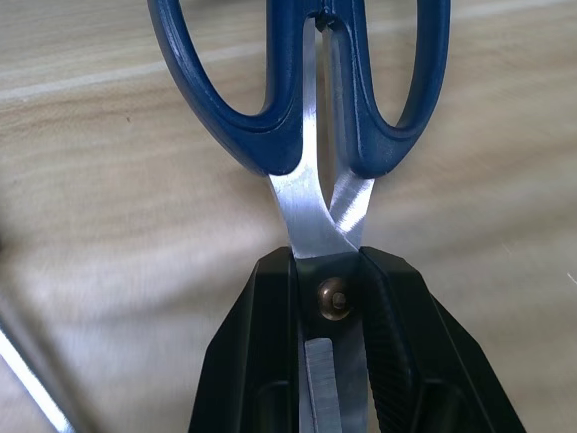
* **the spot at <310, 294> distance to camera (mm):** 90
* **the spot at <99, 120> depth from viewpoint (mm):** 122
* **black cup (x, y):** Black cup not found.
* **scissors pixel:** <318, 217>
